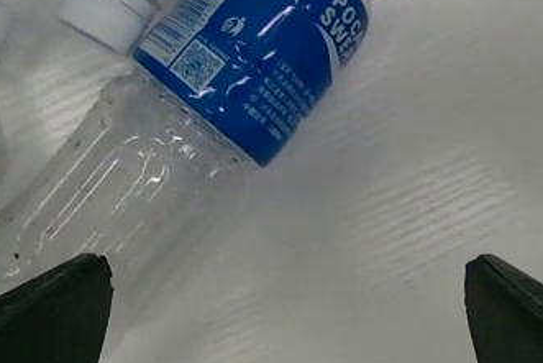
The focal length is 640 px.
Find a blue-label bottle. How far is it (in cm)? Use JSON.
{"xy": [260, 38], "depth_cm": 21.4}
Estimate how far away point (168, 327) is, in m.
0.279
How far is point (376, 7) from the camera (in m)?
0.284
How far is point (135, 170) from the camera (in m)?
0.221
